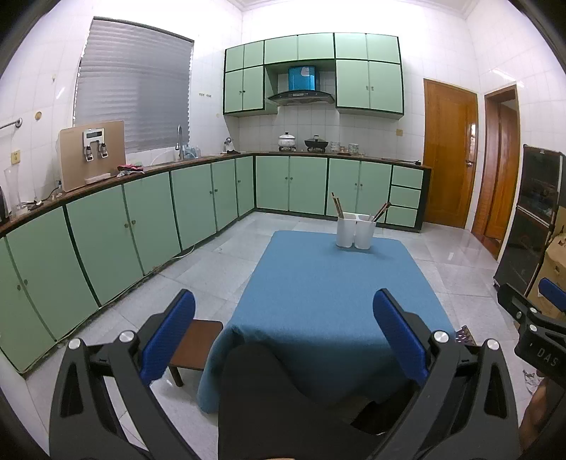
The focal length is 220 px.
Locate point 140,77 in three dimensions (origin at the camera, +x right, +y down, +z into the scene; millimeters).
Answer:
(-1385, -1490, 1337)

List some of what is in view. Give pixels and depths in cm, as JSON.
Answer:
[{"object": "small wooden stool", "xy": [195, 347], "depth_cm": 68.9}, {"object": "white two-compartment utensil holder", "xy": [354, 231], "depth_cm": 82.1}, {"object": "blue cloth", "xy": [329, 294], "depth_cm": 58.8}]

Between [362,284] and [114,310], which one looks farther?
[114,310]

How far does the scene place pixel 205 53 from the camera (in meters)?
1.98

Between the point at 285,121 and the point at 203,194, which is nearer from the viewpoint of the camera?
the point at 203,194

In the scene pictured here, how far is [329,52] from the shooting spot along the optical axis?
189.8 cm

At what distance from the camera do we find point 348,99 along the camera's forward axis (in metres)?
2.09

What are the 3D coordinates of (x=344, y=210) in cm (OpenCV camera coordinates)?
(71.7, -26.0, 253.0)

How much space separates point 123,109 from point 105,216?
1.12 m

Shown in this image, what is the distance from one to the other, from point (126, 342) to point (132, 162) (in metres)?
2.15

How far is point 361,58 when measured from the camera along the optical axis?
181.1 centimetres

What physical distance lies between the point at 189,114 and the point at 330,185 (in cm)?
189.6

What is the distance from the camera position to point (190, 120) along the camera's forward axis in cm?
216.7

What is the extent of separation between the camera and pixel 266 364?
35.8 cm

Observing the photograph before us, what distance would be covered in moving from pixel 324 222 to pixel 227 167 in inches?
51.25

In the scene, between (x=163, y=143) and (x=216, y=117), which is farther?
(x=216, y=117)

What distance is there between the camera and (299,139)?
2.91m

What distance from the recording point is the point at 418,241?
208.6cm
